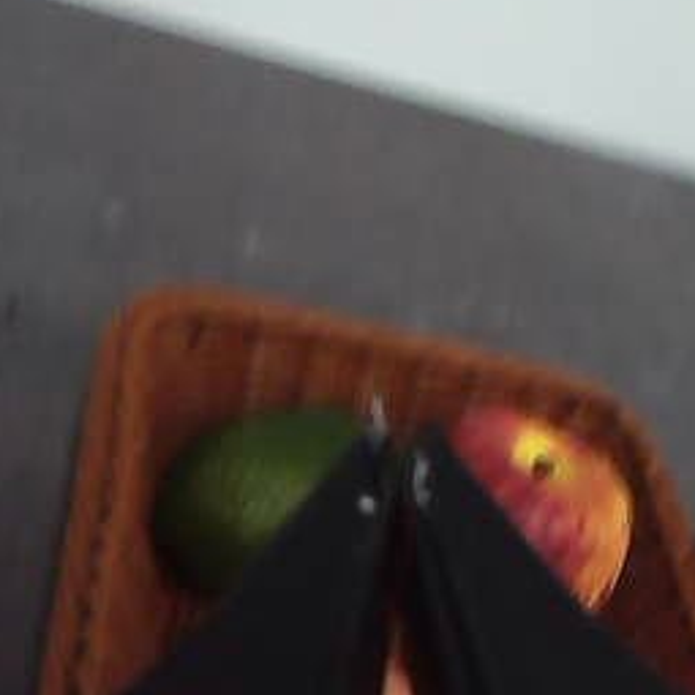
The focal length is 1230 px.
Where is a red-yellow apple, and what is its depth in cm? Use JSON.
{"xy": [551, 481], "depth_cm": 37.9}
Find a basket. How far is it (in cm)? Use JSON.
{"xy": [194, 358], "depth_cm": 41.8}
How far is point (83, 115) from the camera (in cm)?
61.5
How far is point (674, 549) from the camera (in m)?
0.401
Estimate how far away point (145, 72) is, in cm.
67.5
